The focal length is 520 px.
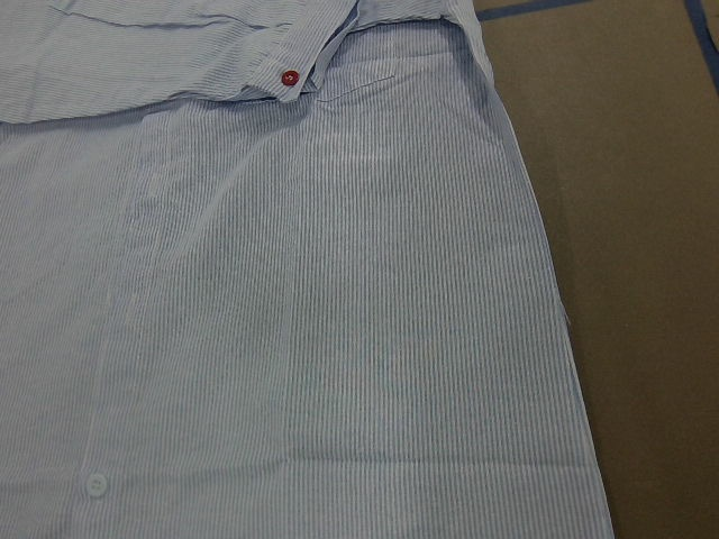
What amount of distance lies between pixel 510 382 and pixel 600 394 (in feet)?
0.15

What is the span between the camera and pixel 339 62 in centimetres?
38.8

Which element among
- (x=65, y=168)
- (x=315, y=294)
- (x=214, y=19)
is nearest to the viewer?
(x=315, y=294)

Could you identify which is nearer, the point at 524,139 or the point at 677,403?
the point at 677,403

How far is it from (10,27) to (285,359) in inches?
17.34

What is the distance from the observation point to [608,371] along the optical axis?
0.889 ft

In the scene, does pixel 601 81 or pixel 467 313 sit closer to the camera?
pixel 467 313

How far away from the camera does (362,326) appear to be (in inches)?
12.02

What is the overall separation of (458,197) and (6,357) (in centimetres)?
31.7

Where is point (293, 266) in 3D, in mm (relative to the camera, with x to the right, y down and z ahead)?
(-42, -1, 328)

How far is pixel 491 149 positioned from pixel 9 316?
1.131 feet

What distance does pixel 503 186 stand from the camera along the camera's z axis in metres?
0.32

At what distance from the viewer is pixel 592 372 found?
0.27m

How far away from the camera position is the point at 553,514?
9.86 inches

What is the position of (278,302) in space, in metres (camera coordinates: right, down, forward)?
(-0.051, 0.022, 0.322)

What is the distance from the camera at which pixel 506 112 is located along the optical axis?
0.34 m

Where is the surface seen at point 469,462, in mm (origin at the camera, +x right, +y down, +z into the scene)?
(56, 100, 268)

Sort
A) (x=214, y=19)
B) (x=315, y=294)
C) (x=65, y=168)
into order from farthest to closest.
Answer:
(x=214, y=19) → (x=65, y=168) → (x=315, y=294)

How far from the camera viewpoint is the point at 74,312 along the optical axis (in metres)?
0.35

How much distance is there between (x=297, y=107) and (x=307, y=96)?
11mm

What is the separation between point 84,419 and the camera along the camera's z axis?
1.042 feet

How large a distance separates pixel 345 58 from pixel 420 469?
29.0 centimetres

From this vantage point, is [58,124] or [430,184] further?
[58,124]
